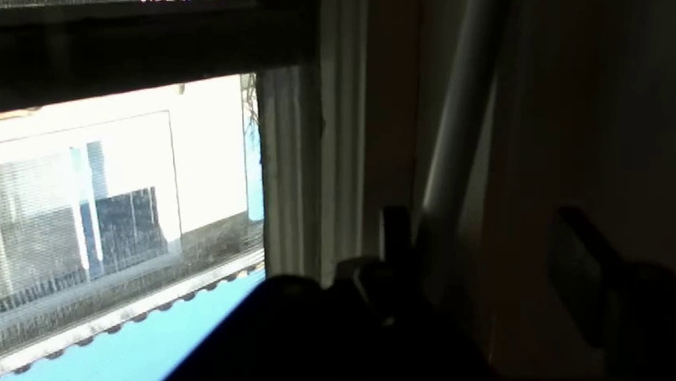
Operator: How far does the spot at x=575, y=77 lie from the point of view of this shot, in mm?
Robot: ~298 millimetres
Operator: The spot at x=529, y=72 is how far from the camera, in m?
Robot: ~0.269 metres
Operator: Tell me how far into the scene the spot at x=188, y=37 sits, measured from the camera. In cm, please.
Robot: ~23.1 centimetres
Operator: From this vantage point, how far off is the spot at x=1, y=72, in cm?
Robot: ~18.9 centimetres
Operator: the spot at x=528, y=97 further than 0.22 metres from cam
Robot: yes
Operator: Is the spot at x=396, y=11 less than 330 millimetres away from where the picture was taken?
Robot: yes
